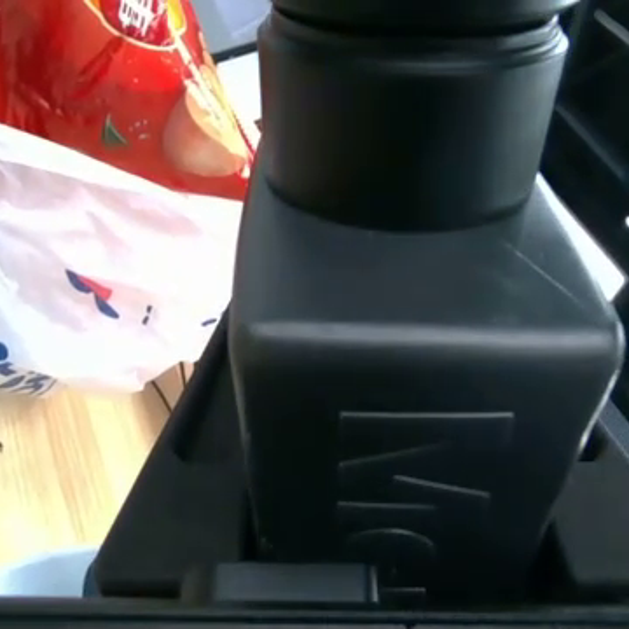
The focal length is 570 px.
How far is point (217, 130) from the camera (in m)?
0.24
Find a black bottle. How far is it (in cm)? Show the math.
Location: (427, 338)
Opposite edges: (233, 300), (603, 300)
Size in pixels = 603 − 233 = 370 px
Real size ≈ 3.7 cm
Distance = focal length × real size / size in pixels = 570 × 3.7 / 370 = 5.7 cm
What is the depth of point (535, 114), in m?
0.06
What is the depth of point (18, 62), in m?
0.20
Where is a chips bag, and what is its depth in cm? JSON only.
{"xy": [86, 70], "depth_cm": 20.5}
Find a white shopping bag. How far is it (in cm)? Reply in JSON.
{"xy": [39, 264], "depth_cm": 17.7}
